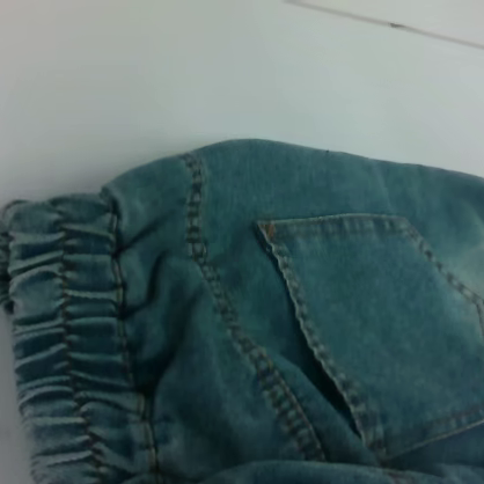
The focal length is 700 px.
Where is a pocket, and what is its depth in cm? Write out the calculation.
Position in the image: (405, 341)
Endpoints: (354, 215), (445, 436)
Size in pixels = √((445 − 354)² + (436 − 215)²) = 239 px
Physical size ≈ 11.4 cm
Distance from the camera = focal length × physical size ÷ size in pixels = 700 × 11.4 ÷ 239 = 33.4 cm
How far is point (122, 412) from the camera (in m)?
0.226
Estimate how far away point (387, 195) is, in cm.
38.4
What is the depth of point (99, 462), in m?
0.213
